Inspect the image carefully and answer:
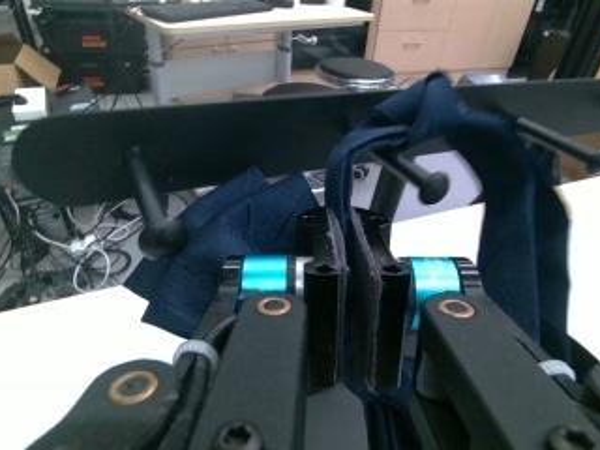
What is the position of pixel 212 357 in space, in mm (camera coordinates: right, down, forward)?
(-14, 22, 66)

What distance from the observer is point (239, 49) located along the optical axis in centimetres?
180.5

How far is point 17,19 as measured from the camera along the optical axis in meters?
2.180

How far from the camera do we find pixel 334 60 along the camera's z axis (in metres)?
1.739

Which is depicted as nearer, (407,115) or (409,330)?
(409,330)

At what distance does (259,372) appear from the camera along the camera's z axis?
5.5 centimetres

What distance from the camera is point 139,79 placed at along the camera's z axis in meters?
2.571

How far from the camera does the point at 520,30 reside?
311.7cm

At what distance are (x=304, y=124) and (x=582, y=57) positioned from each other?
137.6 cm

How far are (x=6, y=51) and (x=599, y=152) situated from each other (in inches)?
104.70

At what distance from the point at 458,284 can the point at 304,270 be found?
0.099 ft

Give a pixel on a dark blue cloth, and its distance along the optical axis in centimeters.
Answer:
(518, 216), 10.9 centimeters

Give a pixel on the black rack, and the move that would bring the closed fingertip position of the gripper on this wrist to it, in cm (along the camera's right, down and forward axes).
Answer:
(212,141), offset (-3.4, -3.0, -0.2)

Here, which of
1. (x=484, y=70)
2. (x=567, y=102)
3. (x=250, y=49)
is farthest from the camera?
(x=484, y=70)

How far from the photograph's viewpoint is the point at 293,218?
11.2 cm

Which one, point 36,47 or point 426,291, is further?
point 36,47

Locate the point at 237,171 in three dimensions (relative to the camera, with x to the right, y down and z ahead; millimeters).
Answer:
(-19, -16, 120)

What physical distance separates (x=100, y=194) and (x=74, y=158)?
1.1cm

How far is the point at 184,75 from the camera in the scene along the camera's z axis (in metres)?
1.626
